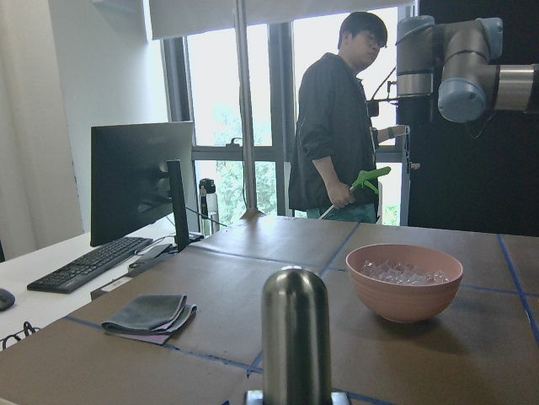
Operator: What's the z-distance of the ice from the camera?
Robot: About 29.2 in from the camera.
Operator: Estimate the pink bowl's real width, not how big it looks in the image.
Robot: About 6.7 in across.
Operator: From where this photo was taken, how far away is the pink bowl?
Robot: 24.5 in.
